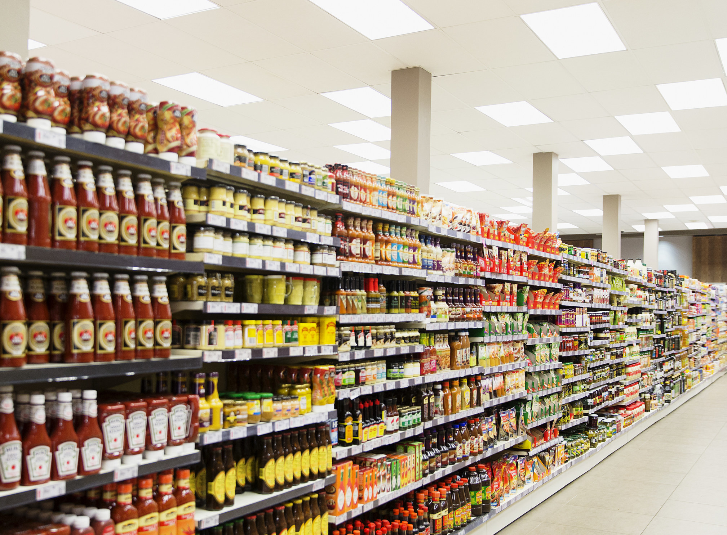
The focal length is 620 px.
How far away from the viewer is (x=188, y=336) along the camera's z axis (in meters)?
2.79

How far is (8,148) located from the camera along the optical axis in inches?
80.4

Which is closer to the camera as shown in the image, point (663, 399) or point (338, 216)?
point (338, 216)

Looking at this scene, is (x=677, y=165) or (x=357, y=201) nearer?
(x=357, y=201)

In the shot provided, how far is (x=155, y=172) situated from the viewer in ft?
8.65

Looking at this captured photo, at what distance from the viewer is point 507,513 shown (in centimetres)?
532

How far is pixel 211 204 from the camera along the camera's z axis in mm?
2822

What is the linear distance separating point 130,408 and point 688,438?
9043 mm

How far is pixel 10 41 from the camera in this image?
116 inches

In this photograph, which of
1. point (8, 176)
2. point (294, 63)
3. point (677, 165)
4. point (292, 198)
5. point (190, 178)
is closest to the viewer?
point (8, 176)

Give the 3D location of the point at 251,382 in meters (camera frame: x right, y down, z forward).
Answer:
(-0.62, 0.64, 3.42)

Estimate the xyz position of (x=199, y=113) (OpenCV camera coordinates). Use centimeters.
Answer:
(-209, -197, 785)

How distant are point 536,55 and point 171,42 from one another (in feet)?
11.0

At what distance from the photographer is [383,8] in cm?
481

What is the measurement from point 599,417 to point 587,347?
1143 mm

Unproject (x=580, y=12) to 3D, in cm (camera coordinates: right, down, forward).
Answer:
(172, -202, 488)

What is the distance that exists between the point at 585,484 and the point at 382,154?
5610mm

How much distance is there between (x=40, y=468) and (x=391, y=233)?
105 inches

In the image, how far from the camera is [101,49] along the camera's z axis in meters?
5.91

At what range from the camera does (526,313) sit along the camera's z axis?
6.25 metres

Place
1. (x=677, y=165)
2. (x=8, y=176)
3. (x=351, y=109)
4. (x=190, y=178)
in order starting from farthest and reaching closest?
(x=677, y=165)
(x=351, y=109)
(x=190, y=178)
(x=8, y=176)

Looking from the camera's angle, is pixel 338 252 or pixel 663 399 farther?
pixel 663 399

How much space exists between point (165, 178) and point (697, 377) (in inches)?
581
